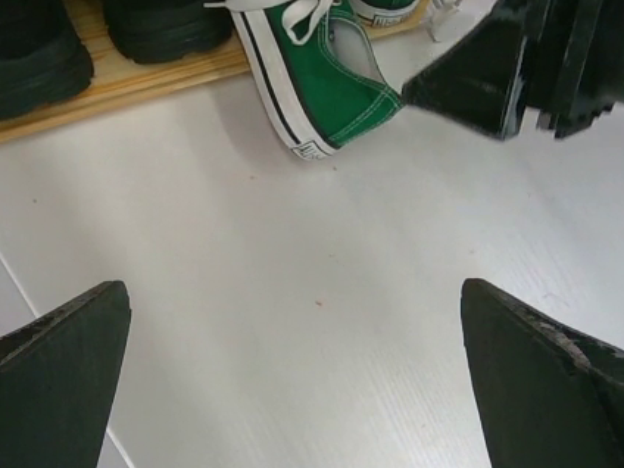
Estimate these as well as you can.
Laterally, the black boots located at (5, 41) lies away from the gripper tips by 6.9 inches left.
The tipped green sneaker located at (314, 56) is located 9.9 inches from the end effector's fingertips.
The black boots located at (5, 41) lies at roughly 13.6 inches from the camera.
